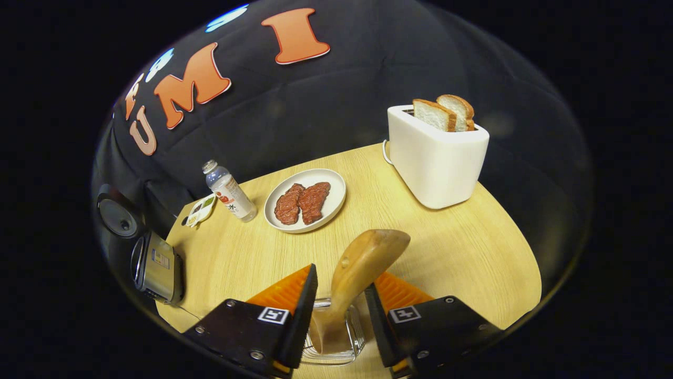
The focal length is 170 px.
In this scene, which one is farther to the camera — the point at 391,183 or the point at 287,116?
the point at 287,116

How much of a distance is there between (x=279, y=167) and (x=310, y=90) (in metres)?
0.33

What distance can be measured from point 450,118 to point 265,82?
0.50m

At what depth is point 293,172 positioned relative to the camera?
530 millimetres

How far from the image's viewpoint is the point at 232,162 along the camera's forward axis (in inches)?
22.02

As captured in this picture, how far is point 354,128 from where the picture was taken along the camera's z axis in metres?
0.53

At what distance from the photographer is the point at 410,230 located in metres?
0.27

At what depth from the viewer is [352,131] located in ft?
1.74

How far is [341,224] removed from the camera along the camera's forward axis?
0.32m

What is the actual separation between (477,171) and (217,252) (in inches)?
23.91

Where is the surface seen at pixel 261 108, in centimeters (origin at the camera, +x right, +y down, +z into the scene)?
(-24.4, -30.6, 43.4)

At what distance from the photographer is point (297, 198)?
0.39m

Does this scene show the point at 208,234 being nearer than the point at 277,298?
No

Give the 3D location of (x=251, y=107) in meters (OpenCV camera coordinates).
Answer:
(-0.278, -0.311, 0.426)

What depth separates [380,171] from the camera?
1.376 feet

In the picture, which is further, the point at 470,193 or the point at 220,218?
the point at 220,218

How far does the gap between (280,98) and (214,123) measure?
0.27 m

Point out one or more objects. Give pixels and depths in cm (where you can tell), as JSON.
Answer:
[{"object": "pale wooden table", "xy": [236, 252], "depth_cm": 32.3}, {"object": "toaster", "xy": [437, 158], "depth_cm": 20.8}, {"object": "wooden spoon", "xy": [362, 268], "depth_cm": 9.1}, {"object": "wire chopstick holder", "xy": [336, 337]}]
